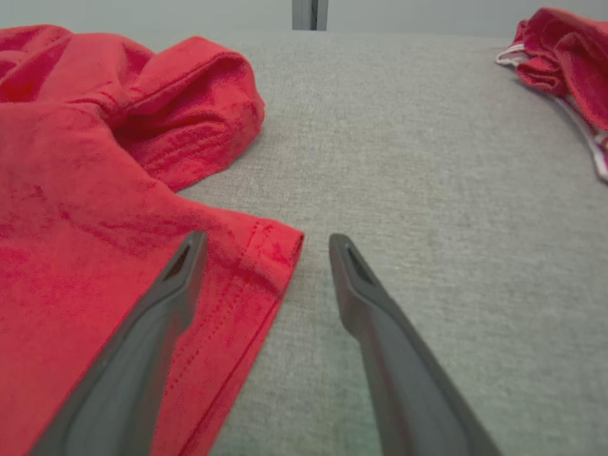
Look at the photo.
- the spot at pixel (352, 391)/the spot at pixel (482, 140) closer to camera: the spot at pixel (352, 391)
- the spot at pixel (501, 299)/the spot at pixel (192, 291) closer to camera: the spot at pixel (192, 291)
- the spot at pixel (523, 171)/the spot at pixel (303, 323) closer to camera: the spot at pixel (303, 323)
- lens-to-spot at pixel (354, 421) distance: 9.1 centimeters
